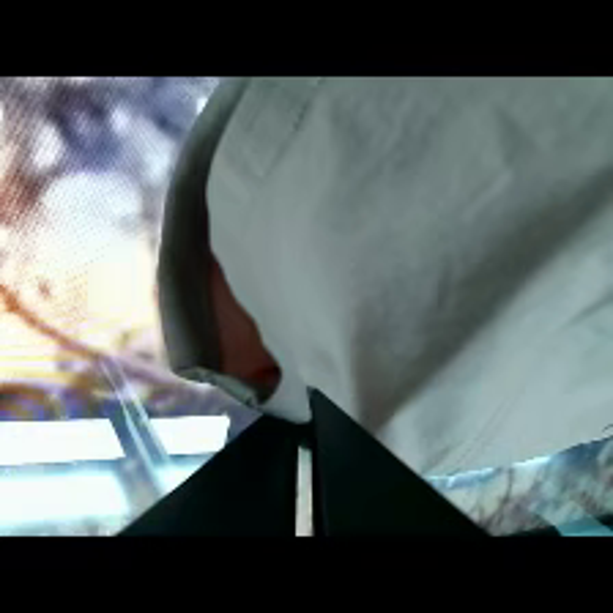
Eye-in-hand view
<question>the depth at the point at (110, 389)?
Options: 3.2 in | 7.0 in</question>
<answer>7.0 in</answer>
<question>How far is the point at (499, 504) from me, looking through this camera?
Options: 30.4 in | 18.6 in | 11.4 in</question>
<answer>11.4 in</answer>
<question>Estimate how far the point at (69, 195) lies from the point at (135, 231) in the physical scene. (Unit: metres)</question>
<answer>0.018 m</answer>
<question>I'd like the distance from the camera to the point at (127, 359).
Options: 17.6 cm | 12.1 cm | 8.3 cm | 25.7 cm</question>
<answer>17.6 cm</answer>
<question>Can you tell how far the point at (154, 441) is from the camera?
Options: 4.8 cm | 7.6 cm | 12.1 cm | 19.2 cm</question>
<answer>19.2 cm</answer>
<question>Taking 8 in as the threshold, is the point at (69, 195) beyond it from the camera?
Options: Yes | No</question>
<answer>No</answer>
